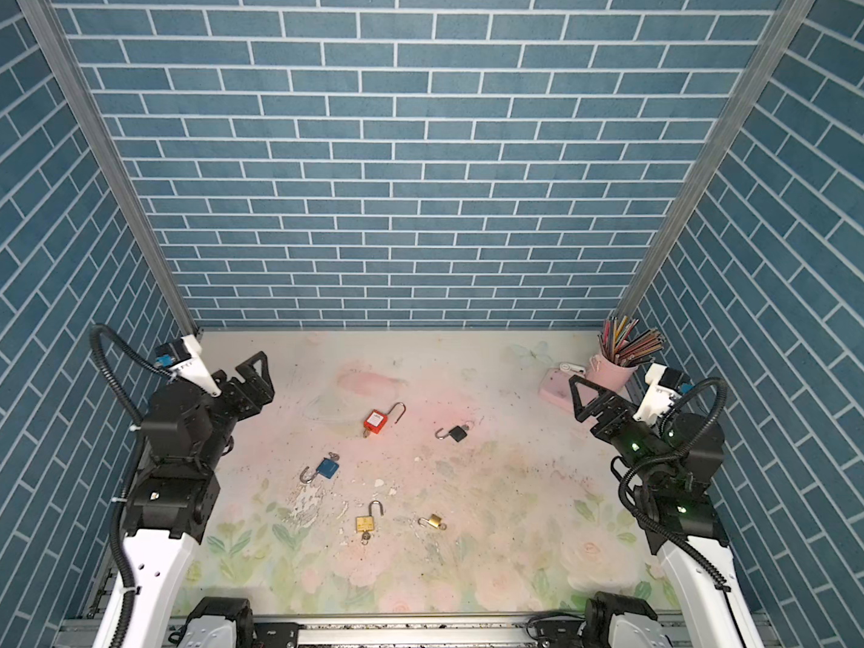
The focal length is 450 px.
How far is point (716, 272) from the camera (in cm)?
89.3
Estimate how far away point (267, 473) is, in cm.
96.1
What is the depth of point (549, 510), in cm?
90.3
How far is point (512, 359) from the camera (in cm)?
118.6
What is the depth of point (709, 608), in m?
0.47
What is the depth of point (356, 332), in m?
1.26
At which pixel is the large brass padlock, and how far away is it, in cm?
(363, 523), 88.6 cm
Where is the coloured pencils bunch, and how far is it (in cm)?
(620, 340), 106.0 cm
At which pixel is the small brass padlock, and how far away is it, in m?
(435, 521), 0.891 m
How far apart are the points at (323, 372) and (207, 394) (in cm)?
54.3
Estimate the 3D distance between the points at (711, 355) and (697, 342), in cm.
4.8
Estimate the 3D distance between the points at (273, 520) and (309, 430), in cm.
21.4
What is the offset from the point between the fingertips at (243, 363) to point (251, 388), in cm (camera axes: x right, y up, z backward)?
3.6, -3.6, 7.7
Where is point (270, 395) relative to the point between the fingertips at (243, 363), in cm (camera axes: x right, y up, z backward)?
6.1, -4.6, 6.9
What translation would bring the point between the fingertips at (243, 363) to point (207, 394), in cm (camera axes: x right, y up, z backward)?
-1.9, -4.4, 9.2
